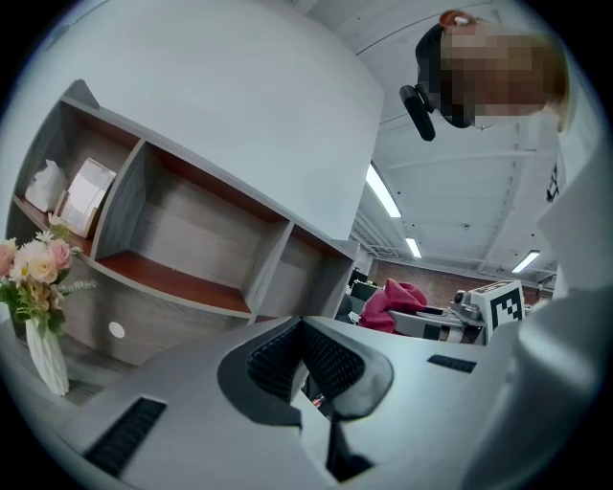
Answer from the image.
The cloth at (393, 300) and the surface at (237, 166) are 43.7 cm apart.
The depth of the cloth at (393, 300) is 17.7 cm.
The range from the camera to the surface at (239, 285) is 36.5 cm.
The distance from the camera to the surface at (396, 356) is 5.1 cm.
The surface at (255, 297) has a depth from the camera of 27.6 cm.
In the comparison between the surface at (260, 127) and the surface at (365, 173), the closer to the camera is the surface at (260, 127).
From the look of it, the surface at (237, 166) is 32.4 cm from the camera.
